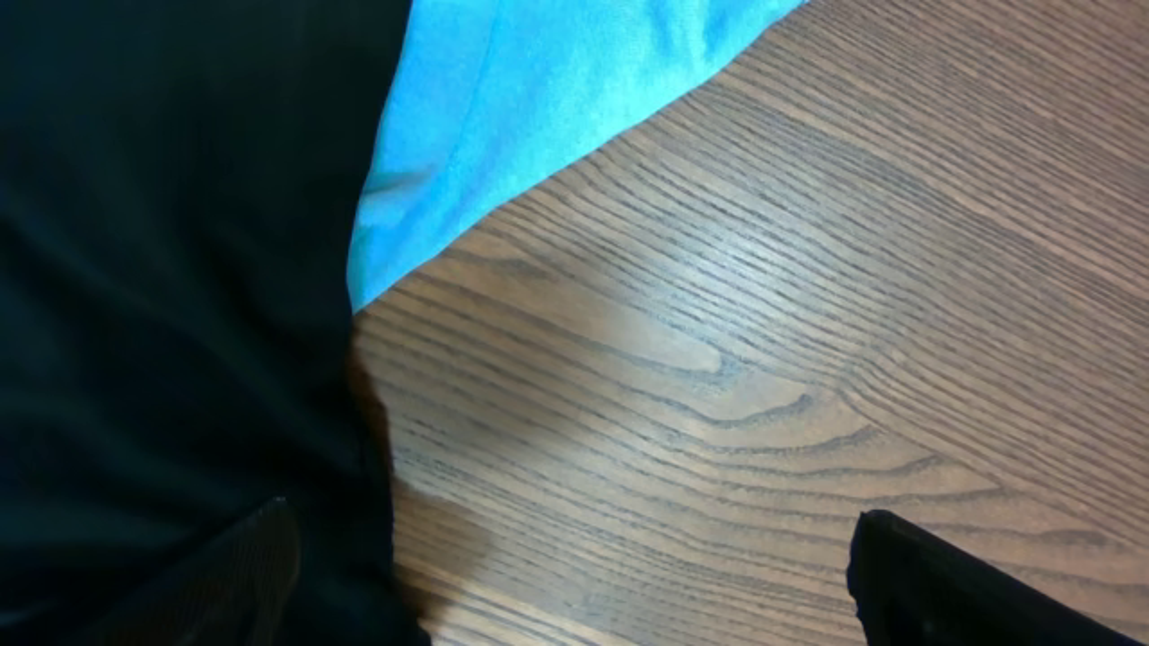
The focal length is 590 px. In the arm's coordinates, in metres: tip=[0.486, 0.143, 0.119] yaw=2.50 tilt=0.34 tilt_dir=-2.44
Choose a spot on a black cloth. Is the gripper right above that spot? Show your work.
Black cloth: pixel (192, 106)
Going straight down, the gripper lands at: (548, 372)
Error right in the image: about -0.112 m
Error up in the image: about 0.088 m
Image right, in the arm's axes = (cos(yaw), sin(yaw)) = (cos(2.50), sin(2.50)) = (-0.801, 0.598)
Image up, in the arm's axes = (-sin(yaw), cos(yaw)) = (-0.598, -0.801)
Move = error right * image right + error up * image up = -0.112 * (-0.801, 0.598) + 0.088 * (-0.598, -0.801) = (0.037, -0.137) m
New position = tip + move = (0.486, 0.143) + (0.037, -0.137) = (0.523, 0.006) m
Length of the move = sqrt(0.037^2 + (-0.137)^2) = 0.142 m
Lined up (within 0.02 m)? 0.142 >= 0.02, so no
